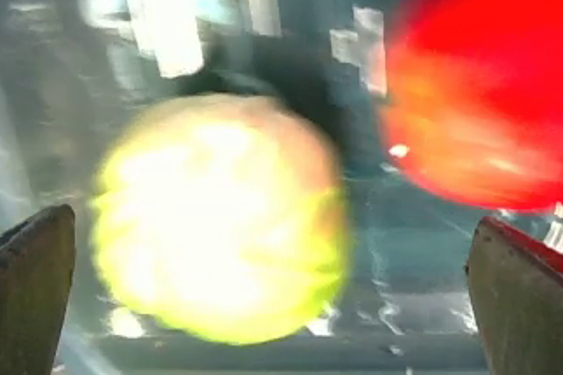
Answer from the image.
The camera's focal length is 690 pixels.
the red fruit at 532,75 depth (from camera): 19.3 cm
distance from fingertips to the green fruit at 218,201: 7.8 cm
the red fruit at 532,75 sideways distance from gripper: right: 7.5 cm
